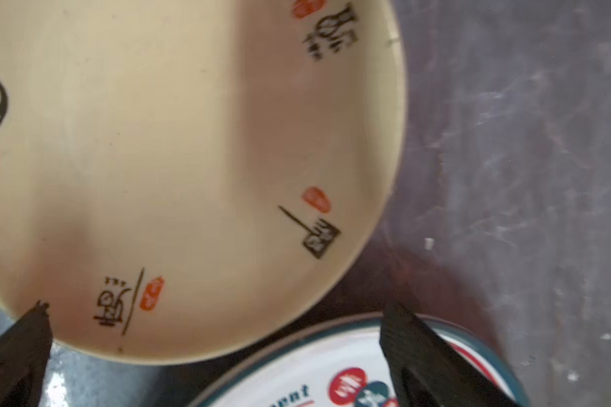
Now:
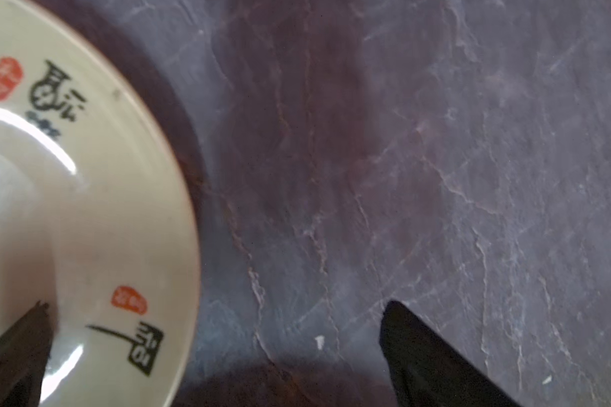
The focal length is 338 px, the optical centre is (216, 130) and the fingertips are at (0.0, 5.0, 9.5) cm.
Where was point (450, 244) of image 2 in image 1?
[544, 186]
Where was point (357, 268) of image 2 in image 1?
[468, 187]
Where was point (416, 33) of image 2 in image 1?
out of view
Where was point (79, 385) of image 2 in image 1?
[254, 246]
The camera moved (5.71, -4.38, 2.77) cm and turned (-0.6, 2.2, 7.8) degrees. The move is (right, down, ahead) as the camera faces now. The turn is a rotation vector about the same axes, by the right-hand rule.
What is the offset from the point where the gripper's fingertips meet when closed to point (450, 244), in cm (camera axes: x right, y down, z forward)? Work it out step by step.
Match in image 1: (544, 186)
Lens distortion: small
With the camera's turn undone = (544, 186) rotated by (0.6, -2.2, -7.8) degrees = (524, 138)
Parallax in y = 138 − 244 = -106 px
Pixels from centre = 138 − 130 = 8 px
Depth = (focal length × move down − pixels from centre × move ahead) ÷ parallax = (338 × (-4.38) − 8 × 2.77) ÷ (-106) = (-1480.44 − 22.16) ÷ (-106) = -1502.6 ÷ (-106) = 14.2 cm
Right of the camera ≈ 9.9 cm
Down from the camera ≈ 4.5 cm
From the fingertips = (right, down, depth) − fingertips = (9.9, 4.5, 14.2) − (0.0, 5.0, 9.5) = (9.9, -0.5, 4.7) cm
Between the fingers? no
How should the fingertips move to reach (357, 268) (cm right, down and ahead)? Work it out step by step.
Match in image 1: (468, 187)
Lens distortion: small
With the camera's turn undone = (468, 187) rotated by (0.6, -2.2, -7.8) degrees = (453, 149)
Parallax in y = 149 − 268 = -119 px
Pixels from centre = 149 − 130 = 19 px
Depth = (focal length × move down − pixels from centre × move ahead) ÷ parallax = (338 × (-4.38) − 19 × 2.77) ÷ (-119) = (-1480.44 − 52.63) ÷ (-119) = -1533.07 ÷ (-119) = 12.9 cm
Right of the camera ≈ 5.4 cm
Down from the camera ≈ 5.0 cm
From the fingertips = (right, down, depth) − fingertips = (5.4, 5.0, 12.9) − (0.0, 5.0, 9.5) = (5.4, 0.0, 3.4) cm
Between the fingers? no
